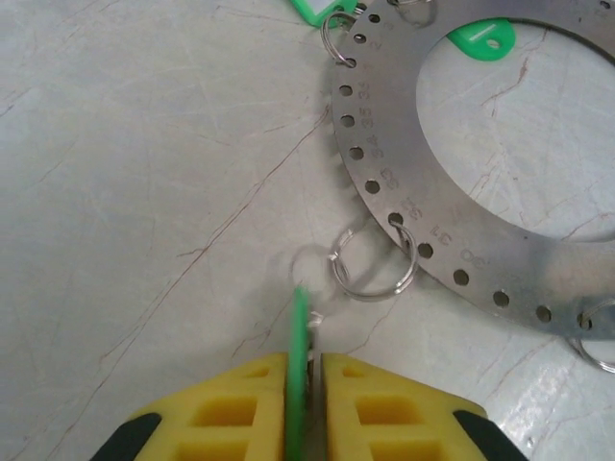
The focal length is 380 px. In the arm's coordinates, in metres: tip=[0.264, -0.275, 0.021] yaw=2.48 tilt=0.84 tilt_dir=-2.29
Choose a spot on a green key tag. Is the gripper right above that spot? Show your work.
Green key tag: at (485, 40)
Going straight down, the gripper lands at: (305, 374)
Offset right in the picture: about 0.067 m
Offset up in the picture: about 0.111 m
Picture right, in the arm's axes = (cos(yaw), sin(yaw)) = (cos(2.48), sin(2.48)) = (-0.789, 0.614)
Picture up, in the arm's axes = (-sin(yaw), cos(yaw)) = (-0.614, -0.789)
Move = offset right * picture right + offset up * picture up = 0.067 * (-0.789, 0.614) + 0.111 * (-0.614, -0.789) = (-0.121, -0.046) m
Goal = tip + move = (0.264, -0.275) + (-0.121, -0.046) = (0.143, -0.321) m
Distance to move = sqrt((-0.121)^2 + (-0.046)^2) = 0.129 m
Lined up (within 0.02 m)? 0.129 >= 0.02, so no
